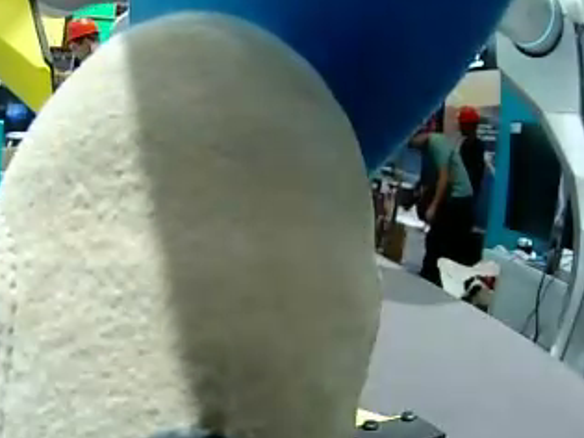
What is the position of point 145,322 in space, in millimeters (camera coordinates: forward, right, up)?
(42, -17, -12)

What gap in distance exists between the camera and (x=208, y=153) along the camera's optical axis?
0.157ft

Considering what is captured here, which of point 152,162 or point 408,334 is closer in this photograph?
point 152,162

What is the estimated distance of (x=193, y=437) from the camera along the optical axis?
0.131 feet

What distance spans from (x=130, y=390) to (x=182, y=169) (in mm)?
28

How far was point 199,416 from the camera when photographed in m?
0.04

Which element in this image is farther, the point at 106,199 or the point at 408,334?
the point at 408,334

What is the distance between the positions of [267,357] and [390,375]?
0.20 m

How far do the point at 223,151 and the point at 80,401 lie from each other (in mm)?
36

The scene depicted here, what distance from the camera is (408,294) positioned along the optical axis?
40.2cm

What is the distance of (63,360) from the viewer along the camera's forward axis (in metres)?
0.04

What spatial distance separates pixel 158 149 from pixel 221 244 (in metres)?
0.01

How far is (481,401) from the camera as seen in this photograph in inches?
7.84

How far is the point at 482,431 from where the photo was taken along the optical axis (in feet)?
0.55

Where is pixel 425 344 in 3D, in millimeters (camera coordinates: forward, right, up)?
(272, 105, -87)

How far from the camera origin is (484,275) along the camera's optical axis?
1.99 meters

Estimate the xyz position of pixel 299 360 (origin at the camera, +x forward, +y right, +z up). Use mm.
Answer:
(47, 2, -18)

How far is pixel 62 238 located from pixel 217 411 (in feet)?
0.09

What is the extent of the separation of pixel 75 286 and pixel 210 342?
1.8cm

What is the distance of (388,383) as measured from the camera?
20.7cm
